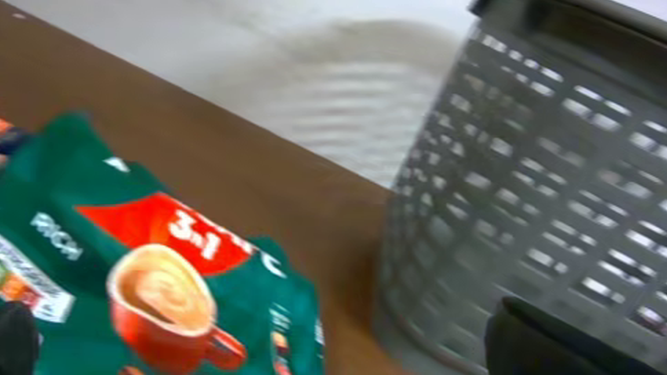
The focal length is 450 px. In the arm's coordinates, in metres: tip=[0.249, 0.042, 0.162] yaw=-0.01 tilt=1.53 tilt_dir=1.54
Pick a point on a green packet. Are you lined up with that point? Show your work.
Green packet: pixel (174, 303)
Where the gripper would land if it went straight down: below the picture
Gap right in the picture ≈ -0.008 m
Gap up in the picture ≈ 0.090 m
Picture right, in the arm's axes = (cos(yaw), sin(yaw)) = (cos(-0.01), sin(-0.01)) = (1.000, -0.010)
Picture up, in the arm's axes = (-sin(yaw), cos(yaw)) = (0.010, 1.000)
Move = gap right × picture right + gap up × picture up = -0.008 × (1.000, -0.010) + 0.090 × (0.010, 1.000) = (-0.007, 0.090) m
Goal = tip + move = (0.249, 0.042) + (-0.007, 0.090) = (0.242, 0.132) m
Length of the move = √((-0.007)² + 0.090²) = 0.090 m
Lined up (within 0.02 m)? 0.090 ≥ 0.02, so no
